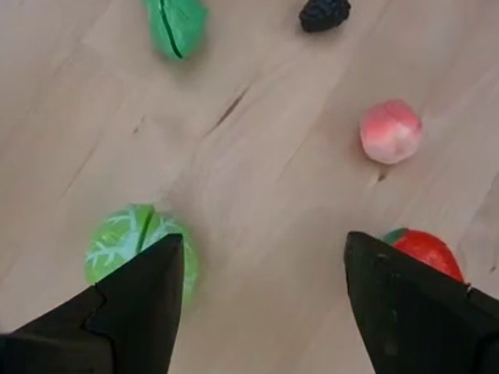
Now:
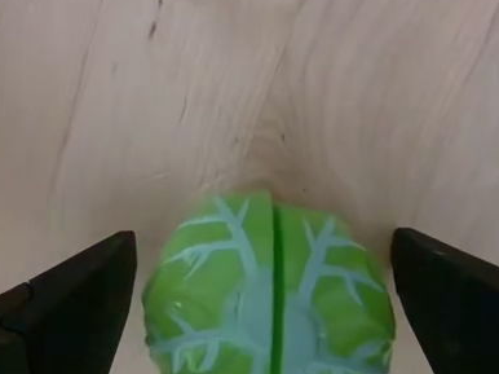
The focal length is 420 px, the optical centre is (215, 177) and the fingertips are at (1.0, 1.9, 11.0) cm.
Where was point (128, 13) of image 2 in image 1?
[124, 123]
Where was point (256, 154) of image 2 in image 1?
[168, 199]
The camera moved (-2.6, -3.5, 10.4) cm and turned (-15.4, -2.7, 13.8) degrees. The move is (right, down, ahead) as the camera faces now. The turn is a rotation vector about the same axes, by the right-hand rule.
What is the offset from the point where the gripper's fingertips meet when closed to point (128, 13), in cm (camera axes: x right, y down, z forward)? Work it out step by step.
In image 1: (124, 123)
Lens distortion: small, but there's too little parallax to triangulate reliably
Estimated depth: about 9.8 cm
Right of the camera = (x - centre x) * depth / focal length = (128 - 215) * 9.8 / 420 = -2.0 cm
Down from the camera = (y - centre y) * depth / focal length = (13 - 177) * 9.8 / 420 = -3.8 cm
Offset = (right, down, depth) - fingertips = (-2.0, -3.8, 9.8) - (1.0, 1.9, 11.0) = (-3.0, -5.7, -1.2) cm
Between the fingers? no
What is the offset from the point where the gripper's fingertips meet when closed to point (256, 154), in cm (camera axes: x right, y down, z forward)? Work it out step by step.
In image 1: (168, 199)
Lens distortion: small
Without the rotation = (168, 199) rotated by (15.4, 2.7, -13.8) degrees = (180, 94)
Shift in x = 180 - 256 = -76 px
Pixels from centre = 180 - 215 = -35 px
Depth = (focal length * move right - pixels from centre * move ahead) / shift = (420 * (-2.6) - (-35) * 10.4) / (-76) = (-1092 - (-364)) / (-76) = -728 / (-76) = 9.6 cm
Right of the camera = (x - centre x) * depth / focal length = (256 - 215) * 9.6 / 420 = 0.9 cm
Down from the camera = (y - centre y) * depth / focal length = (154 - 177) * 9.6 / 420 = -0.5 cm
Offset = (right, down, depth) - fingertips = (0.9, -0.5, 9.6) - (1.0, 1.9, 11.0) = (-0.1, -2.4, -1.4) cm
Between the fingers? no
